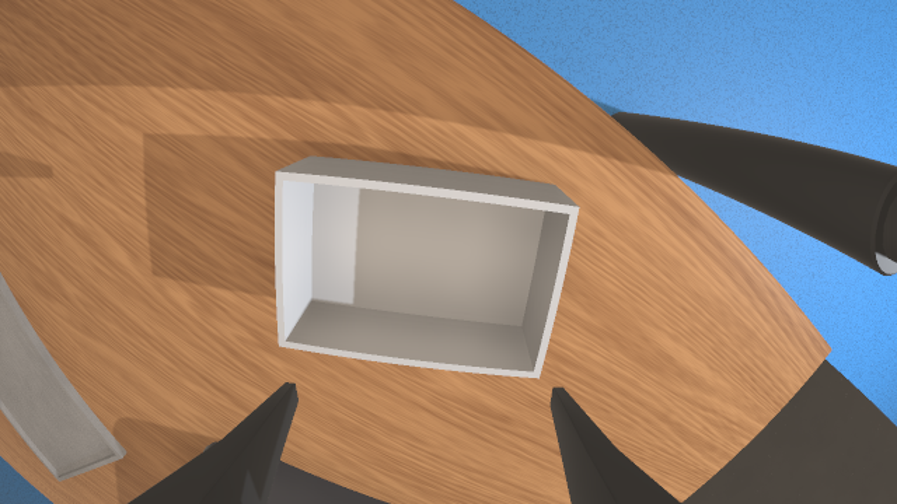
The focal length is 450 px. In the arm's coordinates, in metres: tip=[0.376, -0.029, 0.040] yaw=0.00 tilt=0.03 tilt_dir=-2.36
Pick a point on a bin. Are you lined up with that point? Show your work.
Bin: at (419, 265)
Going straight down, the gripper lands at: (439, 245)
Error right in the image ≈ -0.011 m
Error up in the image ≈ -0.013 m
Image right, in the arm's axes = (cos(yaw), sin(yaw)) = (cos(0.00), sin(0.00)) = (1.000, 0.000)
Image up, in the arm's axes = (-sin(yaw), cos(yaw)) = (0.000, 1.000)
Move = error right · image right + error up · image up = -0.011 · (1.000, 0.000) + (-0.013) · (0.000, 1.000) = (-0.011, -0.013) m
New position = tip + move = (0.376, -0.029) + (-0.011, -0.013) = (0.365, -0.042) m
Distance to move = √((-0.011)² + (-0.013)²) = 0.017 m
Lined up (within 0.02 m)? 0.017 < 0.02, so yes
